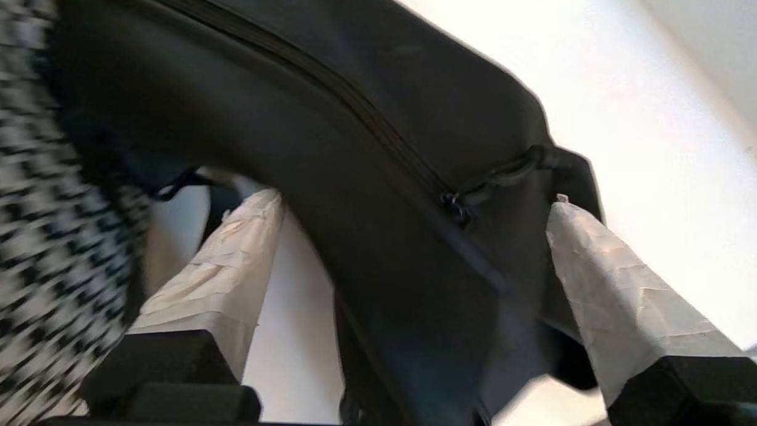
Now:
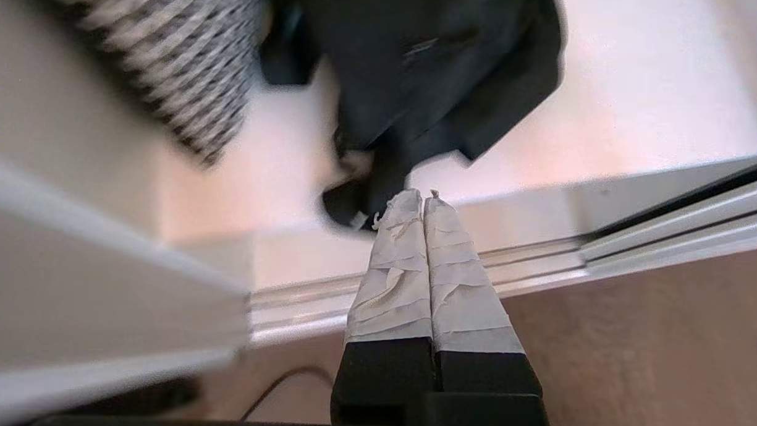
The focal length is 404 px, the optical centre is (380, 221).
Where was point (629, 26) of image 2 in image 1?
[641, 151]
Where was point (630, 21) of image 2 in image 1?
[640, 145]
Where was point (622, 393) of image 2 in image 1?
out of view
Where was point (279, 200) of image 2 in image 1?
out of view
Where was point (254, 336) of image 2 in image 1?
out of view
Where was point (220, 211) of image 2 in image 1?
out of view
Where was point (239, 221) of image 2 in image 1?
out of view
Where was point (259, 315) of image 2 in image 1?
out of view
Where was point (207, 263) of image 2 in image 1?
out of view
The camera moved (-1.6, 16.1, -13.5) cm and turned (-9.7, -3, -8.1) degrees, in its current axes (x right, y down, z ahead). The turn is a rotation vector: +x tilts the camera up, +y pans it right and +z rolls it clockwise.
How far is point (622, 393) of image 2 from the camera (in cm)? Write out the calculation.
Same point in image 1: out of view, so can't triangulate
Estimated depth ≈ 92.9 cm
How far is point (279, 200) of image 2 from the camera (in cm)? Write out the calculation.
Same point in image 1: out of view, so can't triangulate
Estimated depth ≈ 41.9 cm
